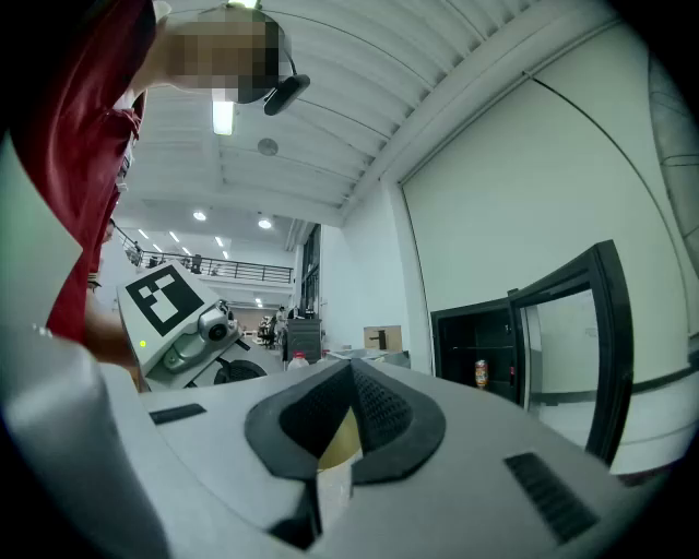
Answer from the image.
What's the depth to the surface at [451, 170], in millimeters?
1300mm
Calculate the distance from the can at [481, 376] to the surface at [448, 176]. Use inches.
66.0in
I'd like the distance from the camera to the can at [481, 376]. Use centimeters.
60.1cm
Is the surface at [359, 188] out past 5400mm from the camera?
no
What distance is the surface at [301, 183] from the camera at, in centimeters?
222.1cm
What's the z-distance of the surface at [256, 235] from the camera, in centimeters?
493.0cm
